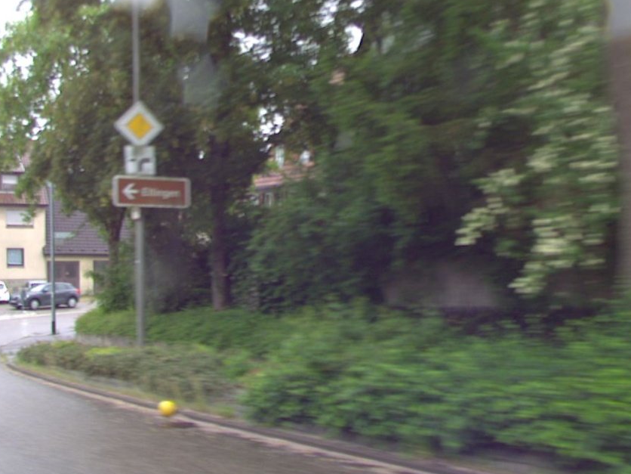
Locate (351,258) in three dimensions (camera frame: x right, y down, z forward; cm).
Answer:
(53, 31, 1131)

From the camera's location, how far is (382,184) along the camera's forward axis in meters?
10.4

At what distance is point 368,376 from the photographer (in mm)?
7495

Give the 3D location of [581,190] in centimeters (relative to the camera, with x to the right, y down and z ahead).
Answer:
(279, -46, 820)

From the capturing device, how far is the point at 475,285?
1065cm

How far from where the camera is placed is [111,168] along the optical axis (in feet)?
49.2

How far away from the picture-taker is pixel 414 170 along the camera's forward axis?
9.01 m

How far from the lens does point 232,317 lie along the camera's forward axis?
15.1m

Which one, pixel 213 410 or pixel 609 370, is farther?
pixel 213 410

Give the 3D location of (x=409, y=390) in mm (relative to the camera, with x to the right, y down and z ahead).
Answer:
(851, 1362, 6837)

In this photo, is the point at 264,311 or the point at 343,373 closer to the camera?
the point at 343,373

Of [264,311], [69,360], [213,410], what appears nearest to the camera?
[213,410]

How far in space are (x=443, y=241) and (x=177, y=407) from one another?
4.24m

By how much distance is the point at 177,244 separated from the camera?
59.8ft

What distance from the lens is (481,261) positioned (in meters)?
10.5

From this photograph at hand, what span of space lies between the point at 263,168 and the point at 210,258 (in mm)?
2310

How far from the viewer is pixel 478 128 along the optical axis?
934 cm

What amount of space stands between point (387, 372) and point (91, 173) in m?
10.6

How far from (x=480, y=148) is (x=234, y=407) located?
4.40 m

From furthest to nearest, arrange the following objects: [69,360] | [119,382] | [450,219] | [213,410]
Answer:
[69,360] → [119,382] → [450,219] → [213,410]

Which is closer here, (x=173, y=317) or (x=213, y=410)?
(x=213, y=410)

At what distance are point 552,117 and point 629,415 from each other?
4.16 m

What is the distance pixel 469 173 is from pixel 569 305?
2057mm
